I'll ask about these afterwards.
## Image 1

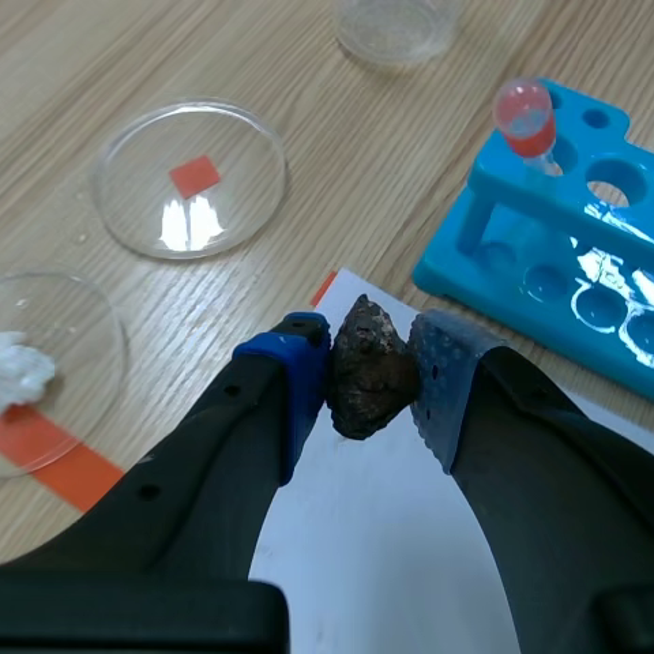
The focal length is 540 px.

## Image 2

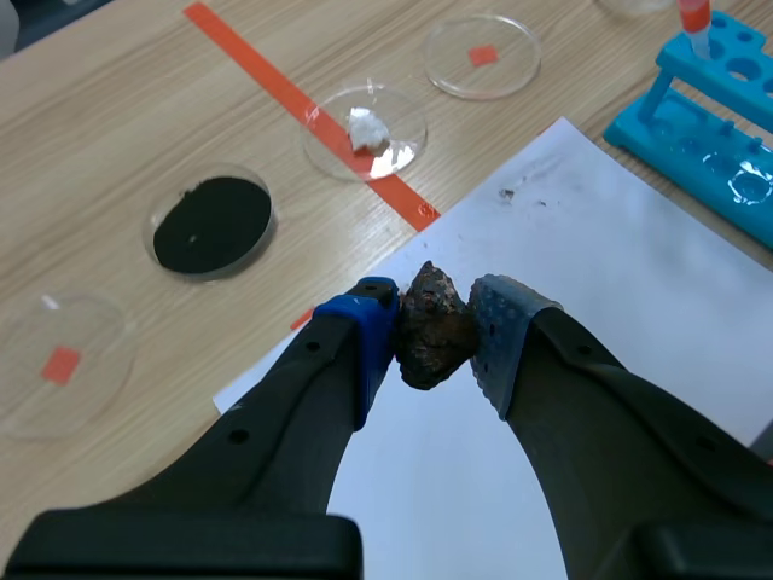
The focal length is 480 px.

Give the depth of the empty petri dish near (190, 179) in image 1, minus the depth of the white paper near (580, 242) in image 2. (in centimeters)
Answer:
-4.1 centimetres.
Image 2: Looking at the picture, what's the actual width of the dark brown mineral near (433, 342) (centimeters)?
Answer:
2.5 centimetres.
